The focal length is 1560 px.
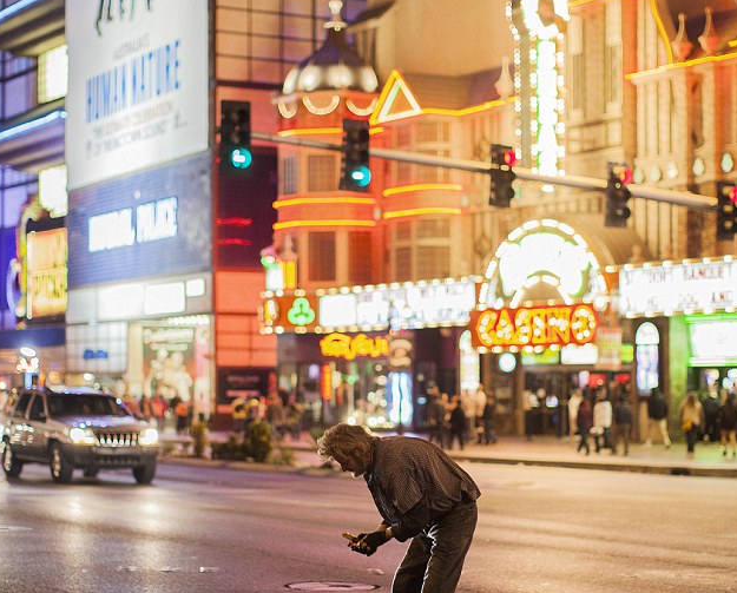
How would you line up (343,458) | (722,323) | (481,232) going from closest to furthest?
1. (343,458)
2. (722,323)
3. (481,232)

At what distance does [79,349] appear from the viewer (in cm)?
7832

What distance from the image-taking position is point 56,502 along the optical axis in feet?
79.0

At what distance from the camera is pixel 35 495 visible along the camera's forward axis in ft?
84.3

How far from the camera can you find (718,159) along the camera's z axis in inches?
1671

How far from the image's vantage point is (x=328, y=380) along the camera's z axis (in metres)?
57.3

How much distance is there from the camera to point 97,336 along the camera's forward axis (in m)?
76.2

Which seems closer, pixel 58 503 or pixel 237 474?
pixel 58 503

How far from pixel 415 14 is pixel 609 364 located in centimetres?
2206

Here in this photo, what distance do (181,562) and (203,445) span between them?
26.3 meters

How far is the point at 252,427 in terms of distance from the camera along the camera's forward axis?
39.3 m

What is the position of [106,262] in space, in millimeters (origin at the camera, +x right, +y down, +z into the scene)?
(-12617, -1644, 75403)

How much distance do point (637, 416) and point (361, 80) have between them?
19048 millimetres

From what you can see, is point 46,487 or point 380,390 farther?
point 380,390

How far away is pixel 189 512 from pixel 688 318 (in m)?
23.9

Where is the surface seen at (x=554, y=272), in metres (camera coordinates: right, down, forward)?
(5.46, -0.69, 45.69)

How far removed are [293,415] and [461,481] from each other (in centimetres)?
4101

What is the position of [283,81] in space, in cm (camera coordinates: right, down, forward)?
(-365, -924, 6748)

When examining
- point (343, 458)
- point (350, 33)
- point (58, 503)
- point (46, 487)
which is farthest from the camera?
point (350, 33)

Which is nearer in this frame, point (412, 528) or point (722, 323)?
point (412, 528)

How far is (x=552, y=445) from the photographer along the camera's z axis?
1753 inches

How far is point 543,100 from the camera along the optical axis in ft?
150

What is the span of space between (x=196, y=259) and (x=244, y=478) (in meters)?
34.4
